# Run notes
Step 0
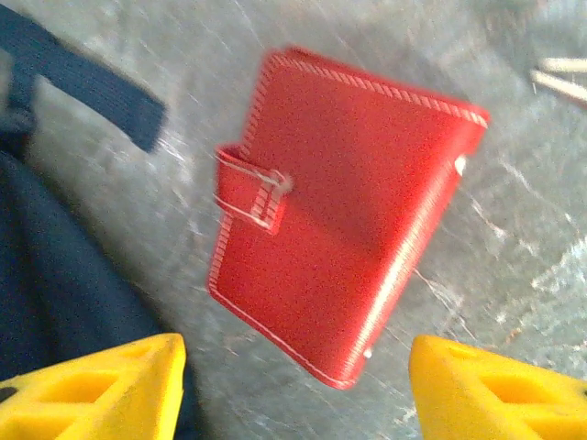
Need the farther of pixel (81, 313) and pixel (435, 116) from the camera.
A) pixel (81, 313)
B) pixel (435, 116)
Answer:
A)
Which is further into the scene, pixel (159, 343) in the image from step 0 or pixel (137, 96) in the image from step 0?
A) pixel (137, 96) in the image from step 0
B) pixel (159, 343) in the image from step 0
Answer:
A)
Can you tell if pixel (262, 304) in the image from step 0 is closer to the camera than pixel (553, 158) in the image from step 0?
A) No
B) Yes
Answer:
A)
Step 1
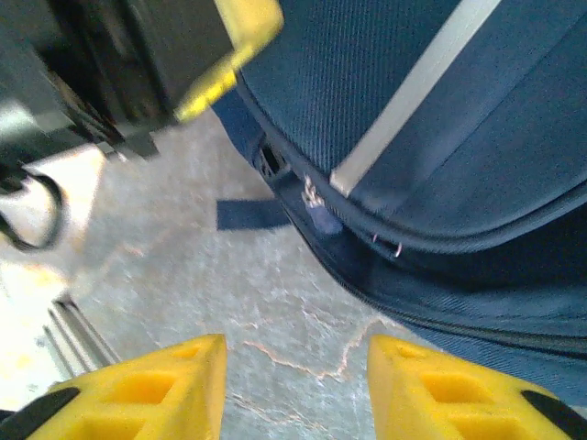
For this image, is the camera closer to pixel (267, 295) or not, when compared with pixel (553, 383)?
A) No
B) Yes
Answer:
A)
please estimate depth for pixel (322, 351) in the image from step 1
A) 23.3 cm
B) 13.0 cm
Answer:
A)
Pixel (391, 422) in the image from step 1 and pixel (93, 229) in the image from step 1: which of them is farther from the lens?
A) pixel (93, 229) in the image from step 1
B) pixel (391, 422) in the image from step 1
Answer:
A)
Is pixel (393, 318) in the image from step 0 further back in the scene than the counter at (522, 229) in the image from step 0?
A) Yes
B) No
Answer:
A)
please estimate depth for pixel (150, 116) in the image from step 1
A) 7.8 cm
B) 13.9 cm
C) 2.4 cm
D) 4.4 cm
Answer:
B)
